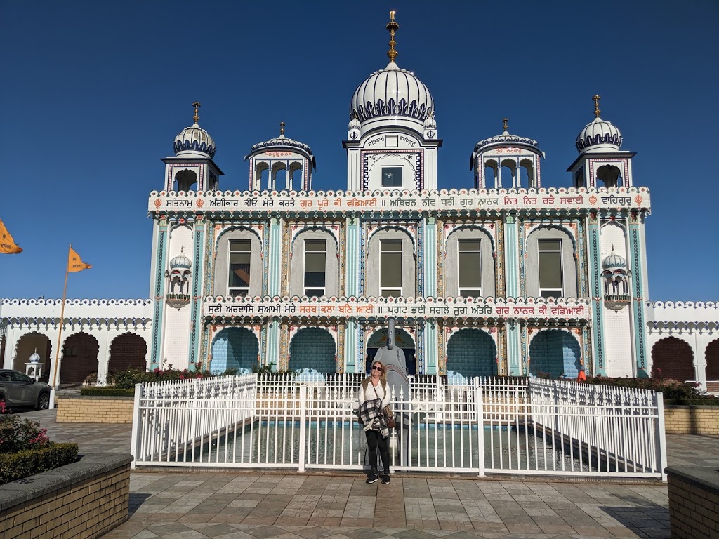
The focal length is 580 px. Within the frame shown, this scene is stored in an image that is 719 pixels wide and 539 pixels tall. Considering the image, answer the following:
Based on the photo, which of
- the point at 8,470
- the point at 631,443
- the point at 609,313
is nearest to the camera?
the point at 8,470

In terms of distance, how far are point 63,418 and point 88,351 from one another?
15.0 meters

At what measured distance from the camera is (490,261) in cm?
2438

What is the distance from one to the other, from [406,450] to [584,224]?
1661 centimetres

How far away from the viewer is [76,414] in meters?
15.9

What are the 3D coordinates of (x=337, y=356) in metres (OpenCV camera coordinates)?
(-0.90, 3.56, 23.61)

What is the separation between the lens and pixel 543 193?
24188 mm

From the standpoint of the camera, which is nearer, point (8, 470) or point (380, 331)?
point (8, 470)

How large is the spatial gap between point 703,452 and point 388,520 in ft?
29.4

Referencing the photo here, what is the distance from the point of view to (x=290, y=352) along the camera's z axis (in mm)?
24469

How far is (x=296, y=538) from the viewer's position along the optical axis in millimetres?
5750

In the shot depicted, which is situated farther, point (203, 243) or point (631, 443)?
point (203, 243)

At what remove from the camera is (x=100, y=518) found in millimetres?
5750

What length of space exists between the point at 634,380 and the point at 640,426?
1133 cm

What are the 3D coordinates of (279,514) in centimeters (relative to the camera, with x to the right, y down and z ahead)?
(-91, 279, 658)

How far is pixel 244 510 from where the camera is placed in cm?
673

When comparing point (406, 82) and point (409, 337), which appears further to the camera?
point (406, 82)

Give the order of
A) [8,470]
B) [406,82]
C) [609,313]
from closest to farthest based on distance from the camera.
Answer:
[8,470], [609,313], [406,82]

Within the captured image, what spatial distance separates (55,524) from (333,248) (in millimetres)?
20276

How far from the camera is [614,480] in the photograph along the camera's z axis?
8.65 meters

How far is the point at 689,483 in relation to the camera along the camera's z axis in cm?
557

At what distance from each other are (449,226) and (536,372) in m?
7.08

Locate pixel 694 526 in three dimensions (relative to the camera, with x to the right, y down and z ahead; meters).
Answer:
(3.17, 2.43, 5.48)
